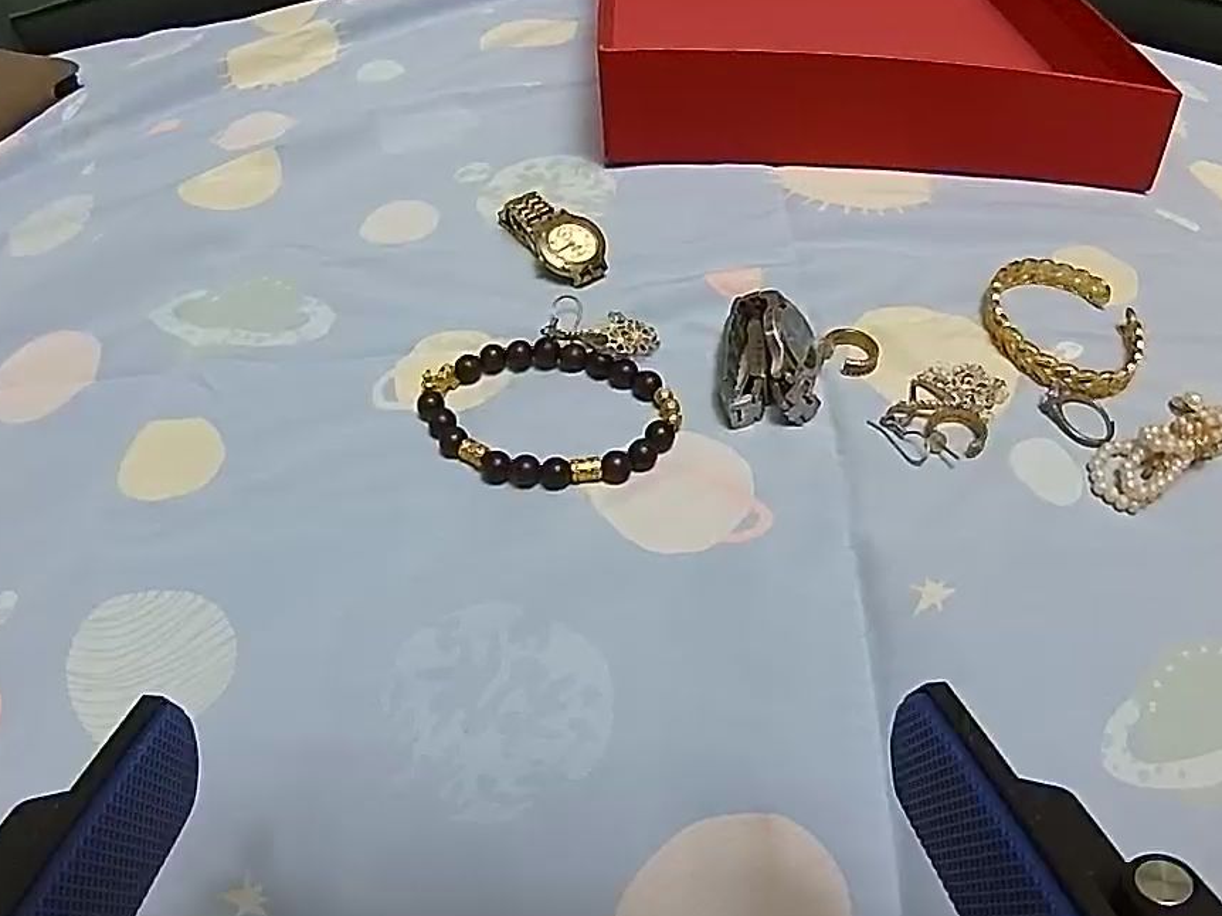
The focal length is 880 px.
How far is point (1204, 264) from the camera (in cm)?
27.0
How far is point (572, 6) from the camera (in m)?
0.448
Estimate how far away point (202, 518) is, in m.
0.231
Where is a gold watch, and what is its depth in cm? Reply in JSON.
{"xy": [555, 234], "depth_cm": 28.3}
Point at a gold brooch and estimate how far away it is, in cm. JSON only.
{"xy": [943, 410], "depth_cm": 23.1}
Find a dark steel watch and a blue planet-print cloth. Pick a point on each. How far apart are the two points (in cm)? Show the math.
Dark steel watch: at (767, 358), depth ≈ 24.0 cm
Blue planet-print cloth: at (488, 713), depth ≈ 18.8 cm
Difference in the image plane ≈ 11.3 cm
Depth difference = 24.0 − 18.8 = 5.2 cm
Total distance = √(difference in the image plane² + depth difference²) = √(11.3² + 5.2²) = 12.4 cm
